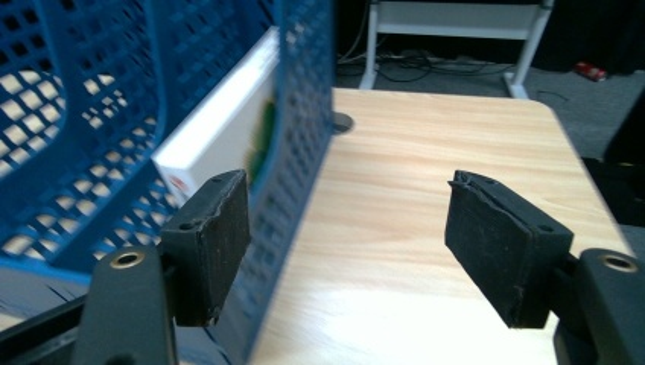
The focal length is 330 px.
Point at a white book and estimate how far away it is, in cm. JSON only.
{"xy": [216, 145], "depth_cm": 15.7}
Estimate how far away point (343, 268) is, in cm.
24.6
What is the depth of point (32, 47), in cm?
28.7
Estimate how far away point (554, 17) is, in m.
1.572
